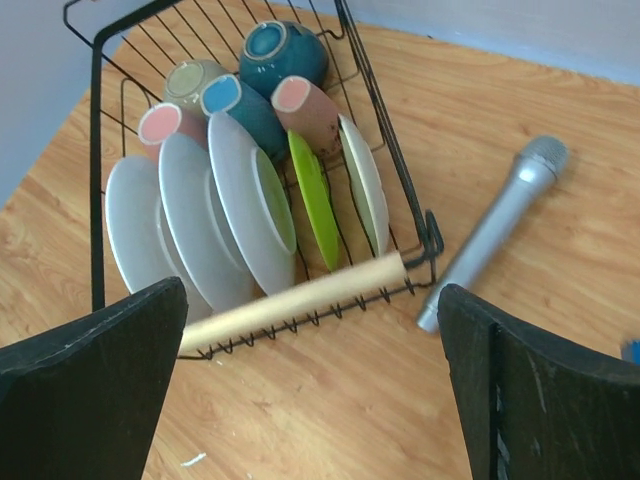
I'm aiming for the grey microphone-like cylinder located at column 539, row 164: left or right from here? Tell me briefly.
Hmm, right.

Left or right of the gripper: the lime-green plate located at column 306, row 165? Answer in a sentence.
Pretty sure it's left.

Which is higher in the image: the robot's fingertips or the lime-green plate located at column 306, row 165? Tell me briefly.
The lime-green plate located at column 306, row 165 is higher in the image.

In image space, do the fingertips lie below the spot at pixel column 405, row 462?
No.

